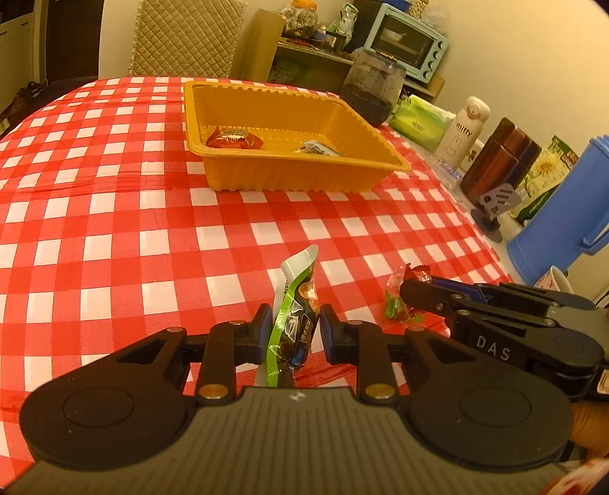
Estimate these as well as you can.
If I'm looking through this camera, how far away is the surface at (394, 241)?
340 millimeters
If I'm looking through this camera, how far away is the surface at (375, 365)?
71 millimeters
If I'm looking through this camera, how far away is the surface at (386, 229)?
351 millimeters
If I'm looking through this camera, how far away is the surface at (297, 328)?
136 millimeters
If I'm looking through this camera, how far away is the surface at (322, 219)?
323 millimeters
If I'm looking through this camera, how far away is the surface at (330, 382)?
200 millimeters
